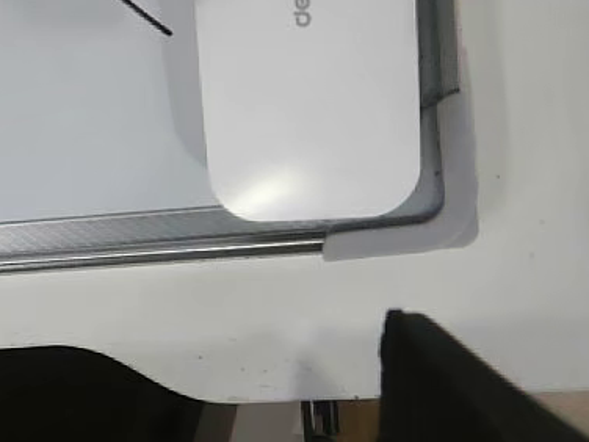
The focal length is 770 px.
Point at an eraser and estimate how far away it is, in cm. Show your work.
Location: (310, 30)
Opposite edges: (196, 40), (416, 33)
Apparent size = √((416 - 196)² + (40 - 33)²) = 220 px
Real size ≈ 6.1 cm
Depth = focal length · real size / apparent size = 770 · 6.1 / 220 = 21.4 cm
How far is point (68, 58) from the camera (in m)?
0.260
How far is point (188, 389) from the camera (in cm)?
27.5
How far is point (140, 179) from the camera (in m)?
0.262
